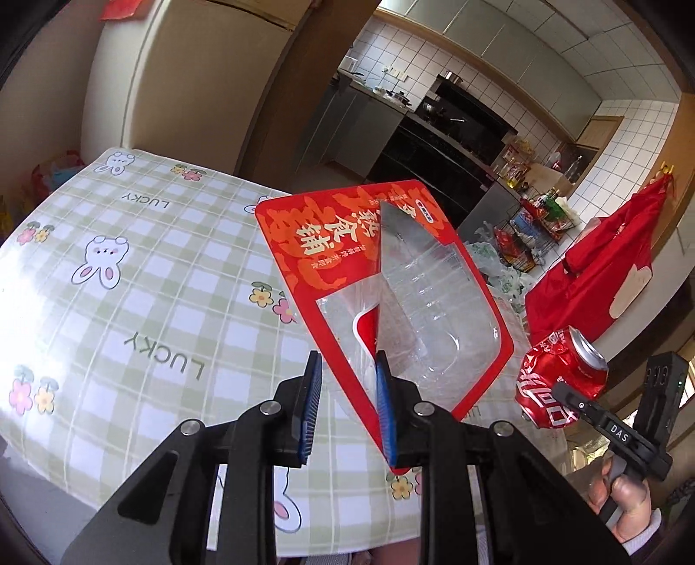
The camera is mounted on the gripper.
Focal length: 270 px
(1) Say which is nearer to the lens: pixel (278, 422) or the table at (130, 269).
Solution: That would be pixel (278, 422).
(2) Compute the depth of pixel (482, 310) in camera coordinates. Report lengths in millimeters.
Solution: Maybe 163 mm.
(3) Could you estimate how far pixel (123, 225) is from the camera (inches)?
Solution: Approximately 11.1 in.
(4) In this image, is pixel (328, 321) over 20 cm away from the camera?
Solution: no
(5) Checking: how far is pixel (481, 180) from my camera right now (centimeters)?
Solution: It's 185.1 cm away.
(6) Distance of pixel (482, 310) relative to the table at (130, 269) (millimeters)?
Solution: Just about 372 mm.
